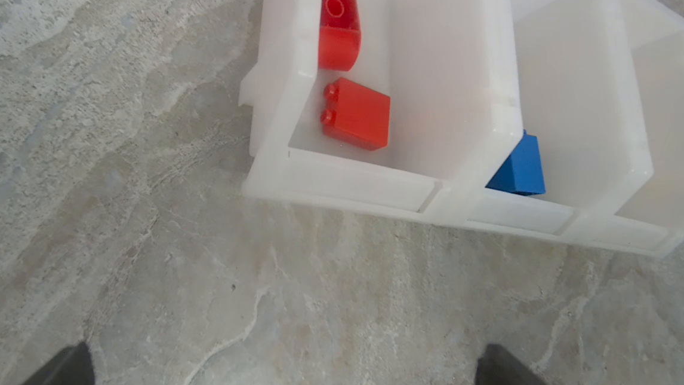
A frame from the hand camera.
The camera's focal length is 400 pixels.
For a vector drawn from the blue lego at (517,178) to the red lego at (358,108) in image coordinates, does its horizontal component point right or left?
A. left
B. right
A.

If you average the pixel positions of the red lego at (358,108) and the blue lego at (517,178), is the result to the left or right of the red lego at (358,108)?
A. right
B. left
A.

